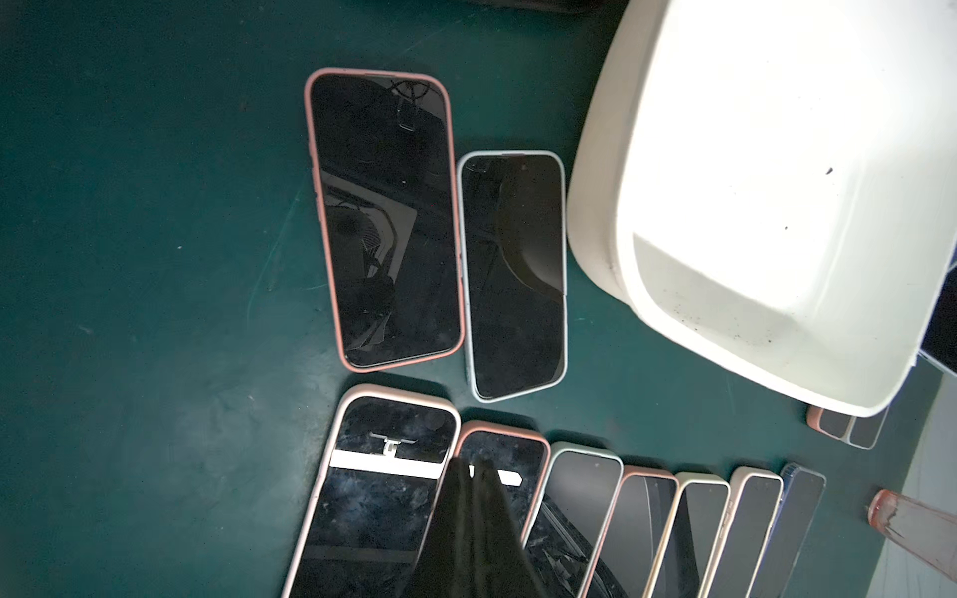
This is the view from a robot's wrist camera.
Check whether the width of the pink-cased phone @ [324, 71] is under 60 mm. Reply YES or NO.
NO.
